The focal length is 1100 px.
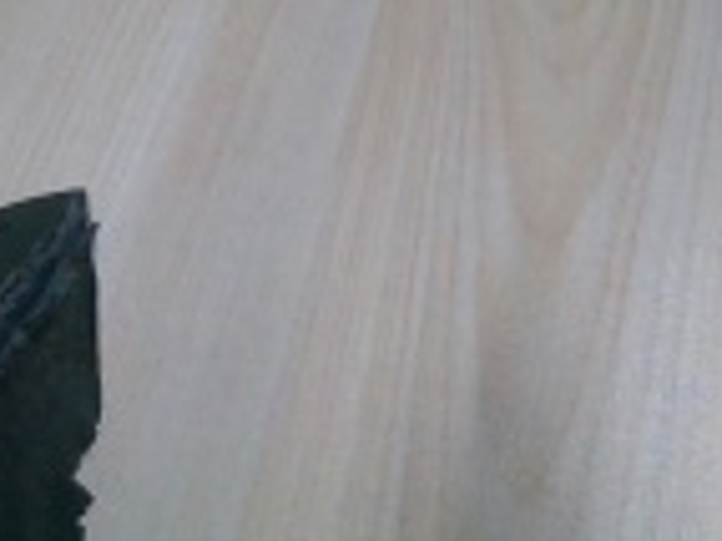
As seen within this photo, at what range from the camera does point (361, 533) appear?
0.16 meters

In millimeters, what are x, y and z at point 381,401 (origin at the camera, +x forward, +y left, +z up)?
(167, -3, -20)

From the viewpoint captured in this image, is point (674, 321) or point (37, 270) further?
point (674, 321)

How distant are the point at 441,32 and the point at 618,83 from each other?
3.4cm

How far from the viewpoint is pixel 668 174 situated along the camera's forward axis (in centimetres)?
19.0

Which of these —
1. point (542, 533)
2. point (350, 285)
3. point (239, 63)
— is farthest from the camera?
point (239, 63)

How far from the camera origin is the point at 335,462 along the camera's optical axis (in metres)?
0.16

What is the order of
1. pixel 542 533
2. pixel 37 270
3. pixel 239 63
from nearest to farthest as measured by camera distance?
pixel 37 270, pixel 542 533, pixel 239 63

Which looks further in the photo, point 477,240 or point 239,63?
point 239,63

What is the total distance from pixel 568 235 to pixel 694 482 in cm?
4.5

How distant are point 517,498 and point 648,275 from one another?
0.04 metres

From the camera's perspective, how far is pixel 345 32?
206 millimetres

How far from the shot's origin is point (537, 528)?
0.16 m

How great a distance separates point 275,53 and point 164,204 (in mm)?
39

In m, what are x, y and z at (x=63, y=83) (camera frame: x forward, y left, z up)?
(0.199, 0.055, 0.034)

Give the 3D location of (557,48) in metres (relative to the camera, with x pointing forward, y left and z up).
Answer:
(0.205, -0.037, 0.042)

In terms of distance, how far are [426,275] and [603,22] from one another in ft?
0.22

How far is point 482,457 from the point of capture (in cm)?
16.2

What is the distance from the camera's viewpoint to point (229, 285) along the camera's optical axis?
17.7 cm

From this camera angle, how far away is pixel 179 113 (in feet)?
0.64

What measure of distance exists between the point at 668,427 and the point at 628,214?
0.04m

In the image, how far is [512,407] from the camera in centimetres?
16.6

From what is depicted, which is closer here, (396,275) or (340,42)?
(396,275)
